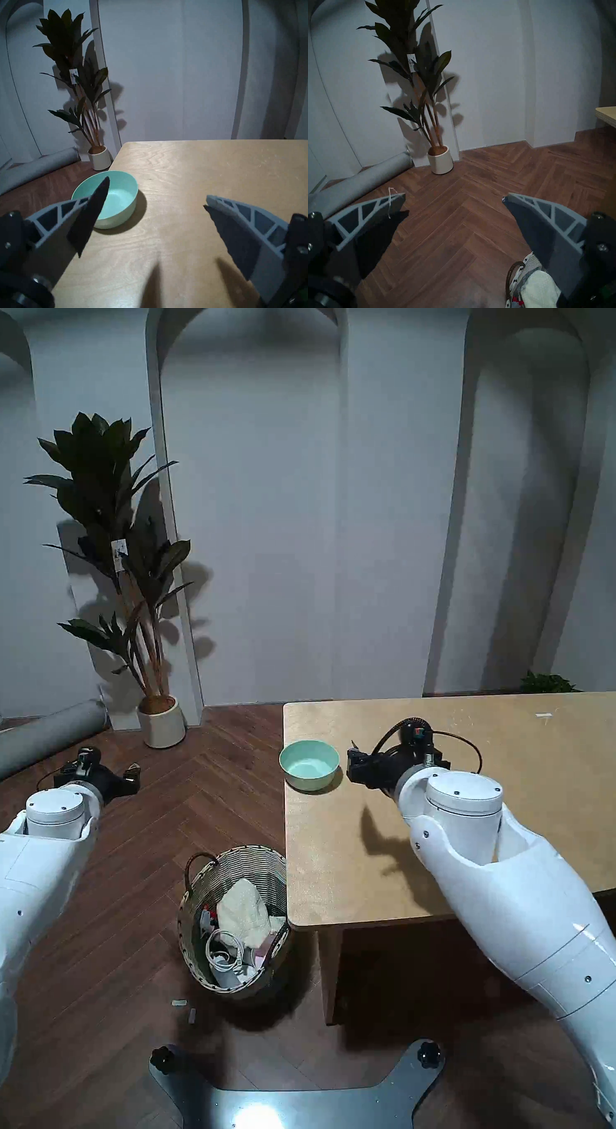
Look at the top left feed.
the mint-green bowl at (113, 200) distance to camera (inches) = 11.9
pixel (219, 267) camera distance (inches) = 7.2
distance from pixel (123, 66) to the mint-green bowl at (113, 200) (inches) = 60.8
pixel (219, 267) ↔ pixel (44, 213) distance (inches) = 8.8
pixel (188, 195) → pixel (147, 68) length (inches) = 59.2
